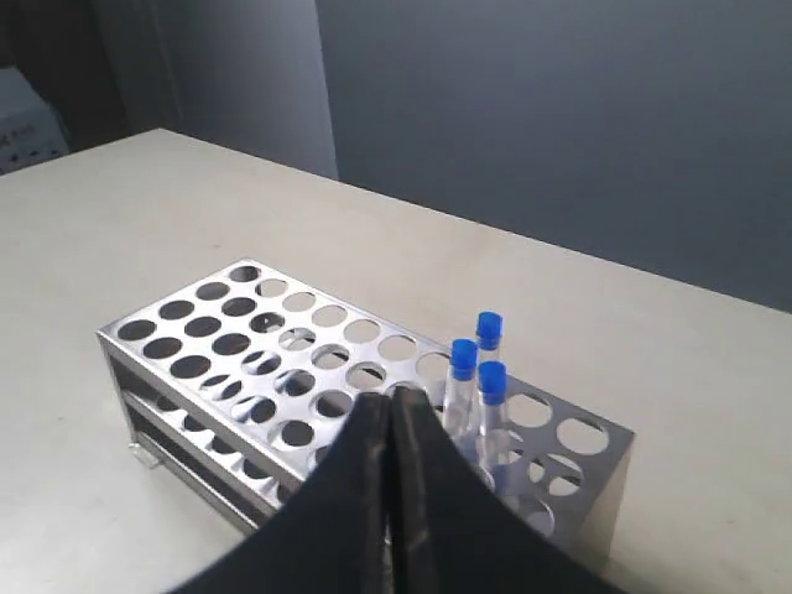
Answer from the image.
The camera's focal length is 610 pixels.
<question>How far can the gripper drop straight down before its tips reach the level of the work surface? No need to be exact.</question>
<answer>The tips are 8 inches up.</answer>
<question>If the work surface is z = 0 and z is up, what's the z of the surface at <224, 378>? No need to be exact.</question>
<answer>It's 3 inches up.</answer>
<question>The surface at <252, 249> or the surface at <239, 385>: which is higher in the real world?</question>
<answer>The surface at <239, 385> is higher.</answer>
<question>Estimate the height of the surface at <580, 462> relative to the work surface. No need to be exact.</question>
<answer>It's 3 inches up.</answer>
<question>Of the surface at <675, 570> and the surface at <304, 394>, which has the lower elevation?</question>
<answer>The surface at <675, 570> is lower.</answer>
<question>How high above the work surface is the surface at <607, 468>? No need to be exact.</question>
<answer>It's 3 inches up.</answer>
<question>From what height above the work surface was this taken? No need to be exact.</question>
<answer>The camera is at 12 inches.</answer>
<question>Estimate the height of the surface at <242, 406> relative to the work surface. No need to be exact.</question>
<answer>It's 3 inches up.</answer>
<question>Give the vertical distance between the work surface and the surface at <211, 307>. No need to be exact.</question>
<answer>Its height is 3 inches.</answer>
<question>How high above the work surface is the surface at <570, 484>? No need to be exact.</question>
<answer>Its height is 3 inches.</answer>
